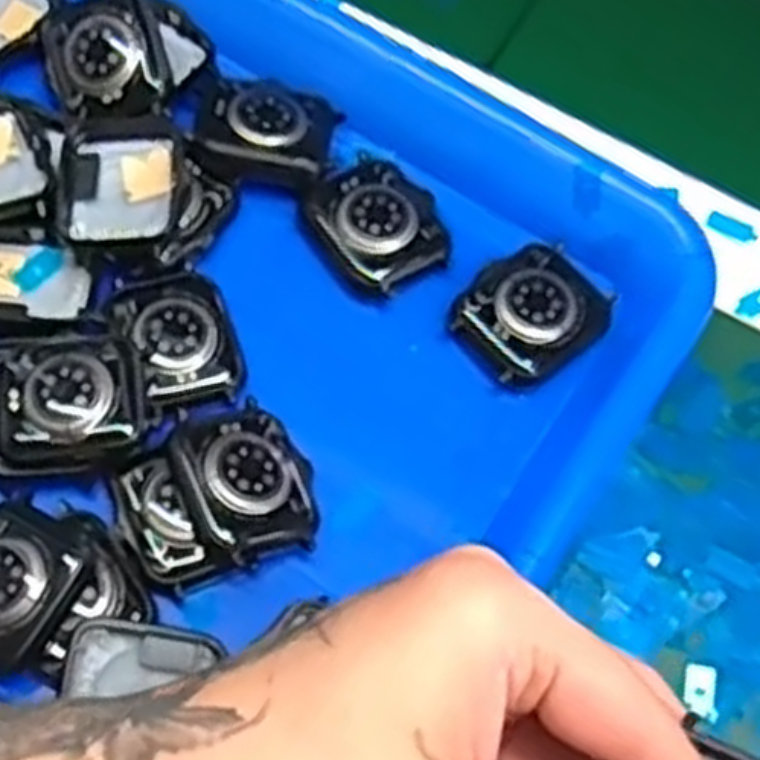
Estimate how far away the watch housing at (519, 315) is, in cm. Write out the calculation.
Opposite edges: (480, 362), (577, 267)
Physical span ≈ 4.1 cm
Span in the image = √((577 - 480)² + (362 - 267)²) = 136 px
Focal length ≈ 1180 px
Distance = focal length × physical span / span in the image = 1180 × 4.1 / 136 = 35.6 cm
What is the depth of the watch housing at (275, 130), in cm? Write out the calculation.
Opposite edges: (196, 115), (329, 152)
Physical span ≈ 4.4 cm
Span in the image = √((329 - 196)² + (152 - 115)²) = 138 px
Distance = focal length × physical span / span in the image = 1180 × 4.4 / 138 = 37.6 cm
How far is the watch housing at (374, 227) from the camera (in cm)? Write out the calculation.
Opposite edges: (327, 171), (394, 293)
Physical span ≈ 4.3 cm
Span in the image = √((394 - 327)² + (293 - 171)²) = 139 px
Distance = focal length × physical span / span in the image = 1180 × 4.3 / 139 = 36.5 cm
